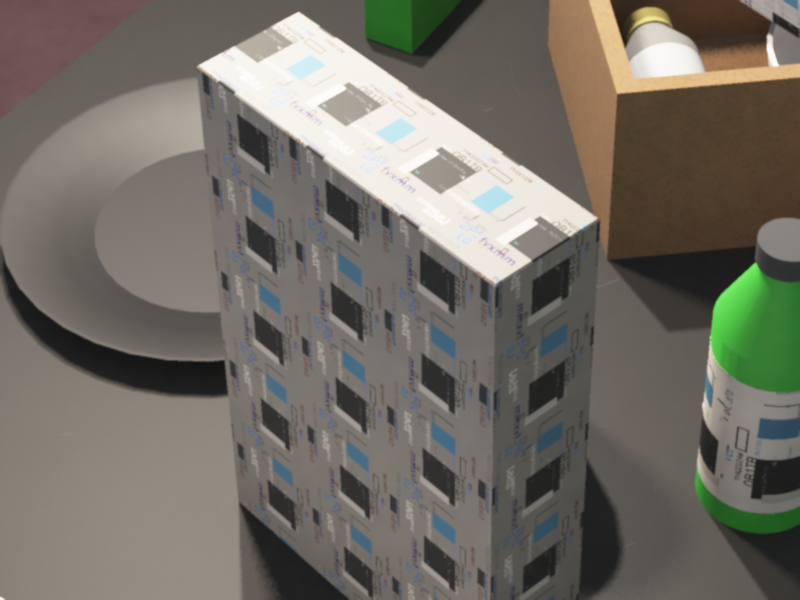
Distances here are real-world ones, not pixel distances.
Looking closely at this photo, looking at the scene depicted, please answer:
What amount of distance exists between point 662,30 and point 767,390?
13.78 inches

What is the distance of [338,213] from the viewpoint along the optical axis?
96.1cm

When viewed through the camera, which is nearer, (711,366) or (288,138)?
(288,138)

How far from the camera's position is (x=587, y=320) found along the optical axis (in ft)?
3.13

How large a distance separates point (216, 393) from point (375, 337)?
273 mm

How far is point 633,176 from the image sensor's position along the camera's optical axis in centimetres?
127.4

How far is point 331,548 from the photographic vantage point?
1.13 metres

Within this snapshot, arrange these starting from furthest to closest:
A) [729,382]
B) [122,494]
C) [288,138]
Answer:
1. [122,494]
2. [729,382]
3. [288,138]

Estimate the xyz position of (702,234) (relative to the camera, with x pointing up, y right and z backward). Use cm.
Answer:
(3.7, 17.0, -131.1)

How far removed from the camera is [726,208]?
4.263 feet

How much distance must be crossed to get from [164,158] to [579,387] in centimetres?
47.0

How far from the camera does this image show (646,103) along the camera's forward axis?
124.0 centimetres

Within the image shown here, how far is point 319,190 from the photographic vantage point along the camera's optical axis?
964mm

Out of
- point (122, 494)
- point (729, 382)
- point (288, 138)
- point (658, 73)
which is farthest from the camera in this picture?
point (658, 73)

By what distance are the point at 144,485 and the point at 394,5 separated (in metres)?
0.39

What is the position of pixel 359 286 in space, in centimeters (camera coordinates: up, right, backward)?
(0.6, -1.7, -97.7)

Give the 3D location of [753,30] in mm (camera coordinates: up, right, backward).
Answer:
(168, 221, -1457)

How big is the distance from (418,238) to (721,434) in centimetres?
27.7

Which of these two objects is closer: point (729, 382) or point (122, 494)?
point (729, 382)

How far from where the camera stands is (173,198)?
135.3 centimetres

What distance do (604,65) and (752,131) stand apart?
3.46 inches

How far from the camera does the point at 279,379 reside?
108.1 cm
